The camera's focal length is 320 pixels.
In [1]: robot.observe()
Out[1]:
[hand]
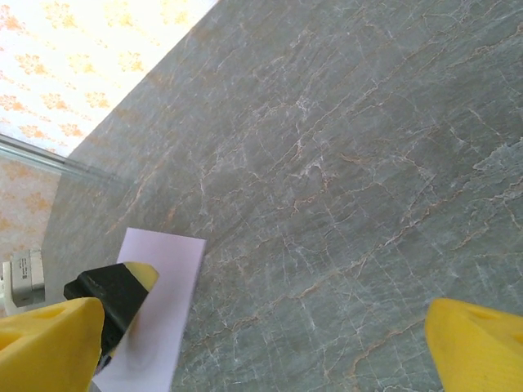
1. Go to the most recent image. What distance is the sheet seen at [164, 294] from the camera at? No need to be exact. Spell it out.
Thirty-five centimetres.
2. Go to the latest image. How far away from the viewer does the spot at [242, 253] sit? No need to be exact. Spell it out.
Twenty-nine centimetres.
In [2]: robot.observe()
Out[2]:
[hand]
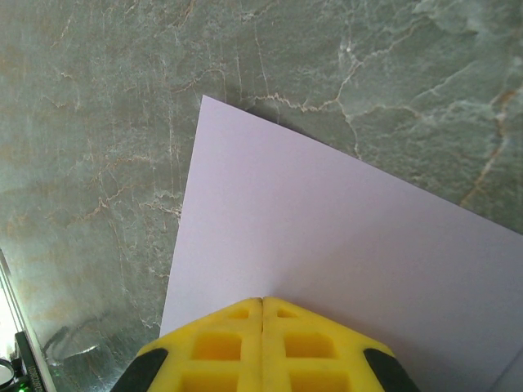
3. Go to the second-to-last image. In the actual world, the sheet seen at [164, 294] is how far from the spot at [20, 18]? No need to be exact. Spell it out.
Fifty-three centimetres.
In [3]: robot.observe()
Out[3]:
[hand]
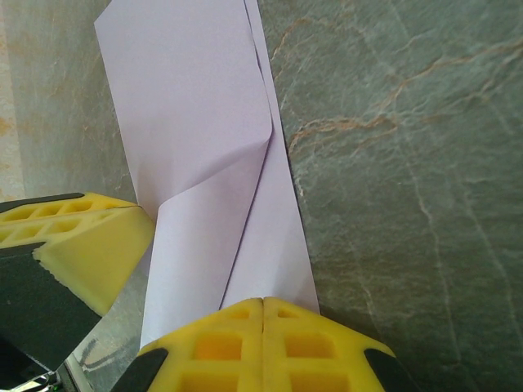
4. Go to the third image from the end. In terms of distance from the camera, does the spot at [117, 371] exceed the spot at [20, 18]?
No.
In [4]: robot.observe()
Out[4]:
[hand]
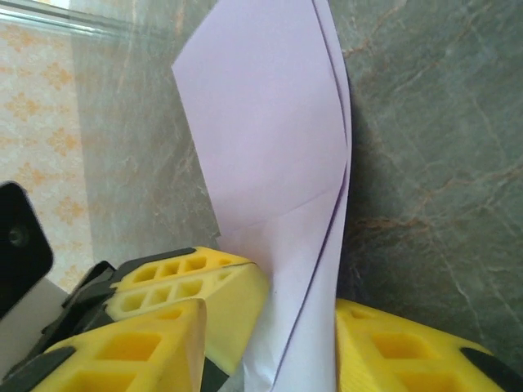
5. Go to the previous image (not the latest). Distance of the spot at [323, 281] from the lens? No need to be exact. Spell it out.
Eight centimetres.
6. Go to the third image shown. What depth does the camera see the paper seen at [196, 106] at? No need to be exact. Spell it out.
Twelve centimetres.
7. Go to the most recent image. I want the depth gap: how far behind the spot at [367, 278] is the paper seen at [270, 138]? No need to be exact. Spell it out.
Three centimetres.
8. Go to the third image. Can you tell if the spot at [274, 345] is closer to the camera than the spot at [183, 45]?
Yes.
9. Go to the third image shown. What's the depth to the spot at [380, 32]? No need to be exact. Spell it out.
Six centimetres.
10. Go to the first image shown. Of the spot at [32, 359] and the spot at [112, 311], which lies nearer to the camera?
The spot at [32, 359].
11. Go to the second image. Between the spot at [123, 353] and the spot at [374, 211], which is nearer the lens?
The spot at [374, 211].
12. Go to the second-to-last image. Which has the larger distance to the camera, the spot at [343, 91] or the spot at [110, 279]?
The spot at [110, 279].
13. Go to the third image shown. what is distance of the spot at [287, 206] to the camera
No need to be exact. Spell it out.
Nine centimetres.
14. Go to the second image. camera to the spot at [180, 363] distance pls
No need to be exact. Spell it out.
Six centimetres.
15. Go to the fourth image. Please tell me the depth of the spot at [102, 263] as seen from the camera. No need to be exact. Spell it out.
Nineteen centimetres.
